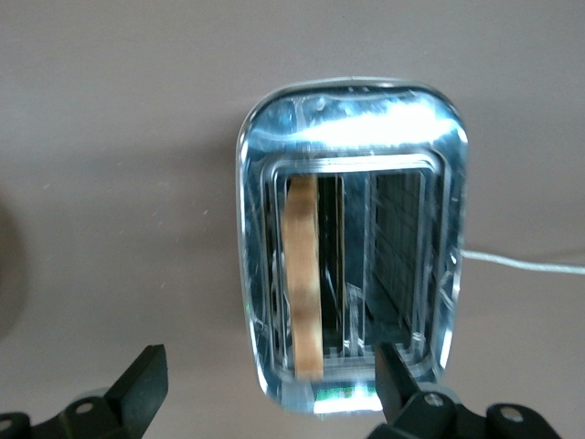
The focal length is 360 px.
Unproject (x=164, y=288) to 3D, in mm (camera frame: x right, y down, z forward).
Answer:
(-162, 84, 437)

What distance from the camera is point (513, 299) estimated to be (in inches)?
17.85

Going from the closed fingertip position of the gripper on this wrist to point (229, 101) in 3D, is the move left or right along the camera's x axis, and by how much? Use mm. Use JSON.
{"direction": "left", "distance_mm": 59}

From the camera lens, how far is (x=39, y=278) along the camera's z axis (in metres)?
0.43

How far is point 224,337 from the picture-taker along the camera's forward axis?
45.9 cm

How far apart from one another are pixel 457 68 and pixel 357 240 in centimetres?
26.1

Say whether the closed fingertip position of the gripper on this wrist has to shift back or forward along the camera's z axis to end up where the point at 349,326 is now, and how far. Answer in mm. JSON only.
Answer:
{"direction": "forward", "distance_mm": 95}

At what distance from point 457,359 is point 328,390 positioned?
0.29 m

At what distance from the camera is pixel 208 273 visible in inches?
17.07

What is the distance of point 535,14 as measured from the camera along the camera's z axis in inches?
14.31

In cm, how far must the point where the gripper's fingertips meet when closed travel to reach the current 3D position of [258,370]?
11.7

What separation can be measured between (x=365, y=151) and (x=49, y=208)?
37.9 cm

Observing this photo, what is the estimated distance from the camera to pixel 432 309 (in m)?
0.25

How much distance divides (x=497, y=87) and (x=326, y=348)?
13.09 inches

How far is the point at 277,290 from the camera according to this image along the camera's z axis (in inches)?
9.65

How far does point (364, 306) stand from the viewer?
0.25m

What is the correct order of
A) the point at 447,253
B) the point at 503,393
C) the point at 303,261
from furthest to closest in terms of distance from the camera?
the point at 503,393, the point at 447,253, the point at 303,261

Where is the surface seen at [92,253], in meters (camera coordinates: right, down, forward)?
(-0.243, 0.040, 0.423)

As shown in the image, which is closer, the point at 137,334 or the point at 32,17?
the point at 32,17

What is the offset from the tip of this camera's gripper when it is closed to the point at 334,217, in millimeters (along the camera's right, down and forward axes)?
(38, -62, 83)

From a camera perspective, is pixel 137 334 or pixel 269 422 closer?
pixel 137 334

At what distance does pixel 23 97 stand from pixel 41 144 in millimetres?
50

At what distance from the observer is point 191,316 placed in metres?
0.45

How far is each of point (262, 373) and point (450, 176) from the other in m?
0.19

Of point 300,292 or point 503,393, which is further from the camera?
point 503,393

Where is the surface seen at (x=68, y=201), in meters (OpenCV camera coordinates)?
(-0.262, -0.022, 0.405)

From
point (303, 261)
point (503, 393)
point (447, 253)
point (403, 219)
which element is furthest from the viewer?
point (503, 393)
